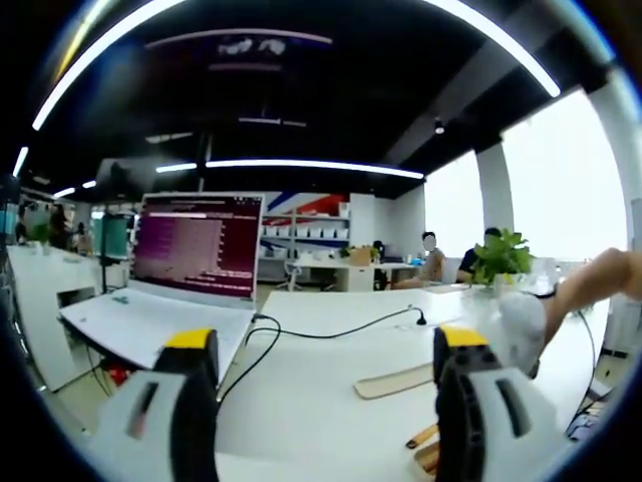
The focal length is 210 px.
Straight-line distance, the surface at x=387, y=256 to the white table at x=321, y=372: 11.0 ft.
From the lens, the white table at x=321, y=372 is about 1.2 ft away.
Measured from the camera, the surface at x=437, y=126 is 7.3 ft away.
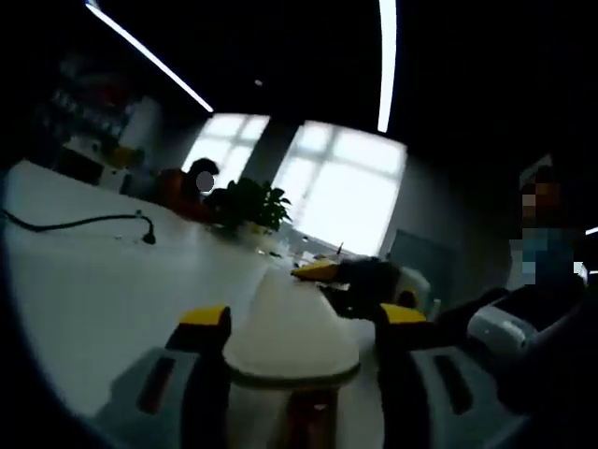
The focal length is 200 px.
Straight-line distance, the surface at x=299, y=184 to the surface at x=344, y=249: 3.6 ft.
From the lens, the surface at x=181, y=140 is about 12.2 ft away.
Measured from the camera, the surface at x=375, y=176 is 8.1 ft away.
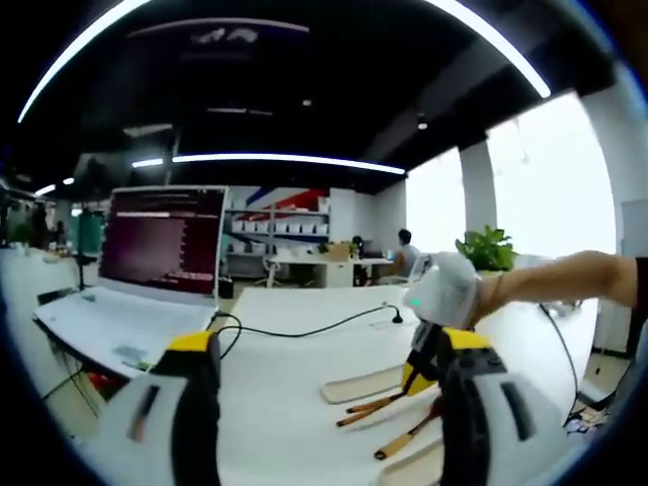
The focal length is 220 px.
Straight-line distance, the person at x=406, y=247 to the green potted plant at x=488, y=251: 6.6 ft.
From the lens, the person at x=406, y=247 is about 9.3 ft away.
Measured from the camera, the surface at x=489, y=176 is 7.3 ft away.
